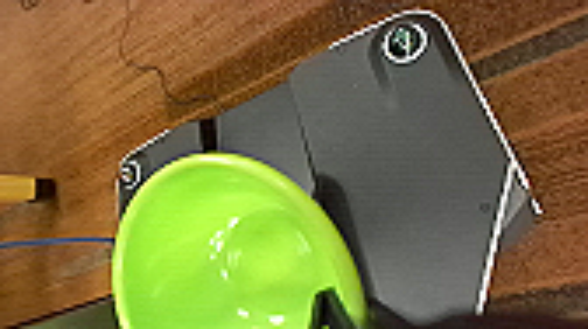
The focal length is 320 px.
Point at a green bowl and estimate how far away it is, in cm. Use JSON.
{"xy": [232, 250], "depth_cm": 16.6}
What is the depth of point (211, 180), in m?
0.145
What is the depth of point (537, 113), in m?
0.569
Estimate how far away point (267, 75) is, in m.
0.803
